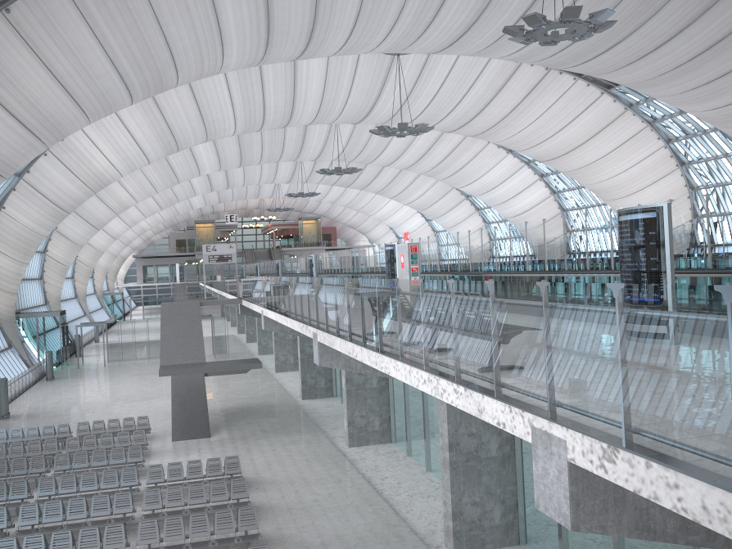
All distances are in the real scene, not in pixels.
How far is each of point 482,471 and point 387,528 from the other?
9.68ft

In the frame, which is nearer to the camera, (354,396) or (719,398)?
(719,398)

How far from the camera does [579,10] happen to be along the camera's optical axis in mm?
23929

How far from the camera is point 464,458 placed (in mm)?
15803

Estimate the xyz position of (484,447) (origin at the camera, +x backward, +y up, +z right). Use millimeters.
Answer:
(-15919, -3769, 2583)

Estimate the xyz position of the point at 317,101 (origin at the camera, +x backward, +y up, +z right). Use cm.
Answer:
(-4816, 1151, -325)

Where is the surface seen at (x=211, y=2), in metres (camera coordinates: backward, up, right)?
(-27.18, 10.24, -5.82)

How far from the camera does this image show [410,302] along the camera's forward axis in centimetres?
875

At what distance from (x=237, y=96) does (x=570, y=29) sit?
24680 mm

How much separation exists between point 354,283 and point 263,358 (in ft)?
137

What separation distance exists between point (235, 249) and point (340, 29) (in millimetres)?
11098

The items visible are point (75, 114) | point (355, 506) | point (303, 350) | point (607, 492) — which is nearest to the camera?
point (607, 492)

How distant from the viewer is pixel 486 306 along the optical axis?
6.58 m

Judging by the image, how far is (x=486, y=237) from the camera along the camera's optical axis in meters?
21.6

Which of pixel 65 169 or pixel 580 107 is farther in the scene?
pixel 580 107

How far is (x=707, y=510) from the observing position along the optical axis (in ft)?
12.9

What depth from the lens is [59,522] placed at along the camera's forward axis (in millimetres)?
18841

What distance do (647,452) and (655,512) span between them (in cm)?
145

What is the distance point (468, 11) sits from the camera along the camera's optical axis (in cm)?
3190

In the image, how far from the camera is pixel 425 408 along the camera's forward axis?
22.0m

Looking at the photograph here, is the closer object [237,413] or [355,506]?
[355,506]

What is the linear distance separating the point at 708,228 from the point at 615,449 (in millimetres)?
9108

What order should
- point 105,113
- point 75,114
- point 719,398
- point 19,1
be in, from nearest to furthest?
point 719,398
point 19,1
point 75,114
point 105,113
